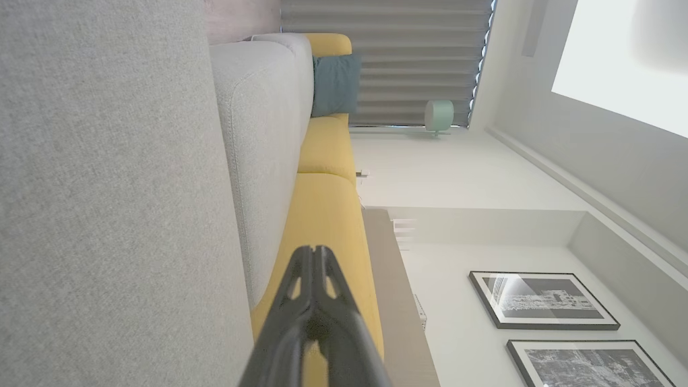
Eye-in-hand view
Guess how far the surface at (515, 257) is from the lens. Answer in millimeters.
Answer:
approximately 2231 mm
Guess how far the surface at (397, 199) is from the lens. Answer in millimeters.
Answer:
approximately 2276 mm
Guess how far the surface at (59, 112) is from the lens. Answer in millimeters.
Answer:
approximately 144 mm
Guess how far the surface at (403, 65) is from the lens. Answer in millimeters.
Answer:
approximately 3645 mm
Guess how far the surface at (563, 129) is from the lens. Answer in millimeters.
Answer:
approximately 2829 mm
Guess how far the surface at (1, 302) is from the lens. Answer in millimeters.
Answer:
approximately 110 mm
